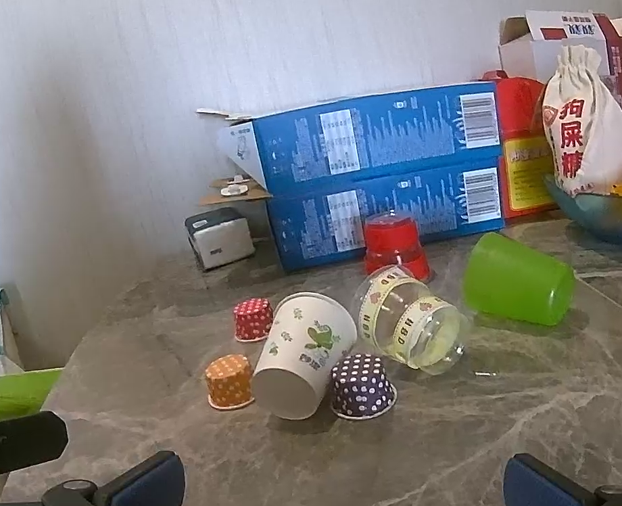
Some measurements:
the purple dotted cup vs the spot at x=620, y=42 farther ... The spot at x=620, y=42
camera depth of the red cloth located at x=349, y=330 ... Red cloth not visible
pixel of the tabletop ... x=487, y=468
the spot at x=510, y=174-the orange dotted cup located at x=230, y=382 closer to camera ... The orange dotted cup located at x=230, y=382
the paper cup located at x=305, y=354 depth value ... 14 inches
lens-to-spot at x=195, y=442 distance ... 14 inches
Euclidean the spot at x=366, y=57–the spot at x=126, y=398 ... 27 inches
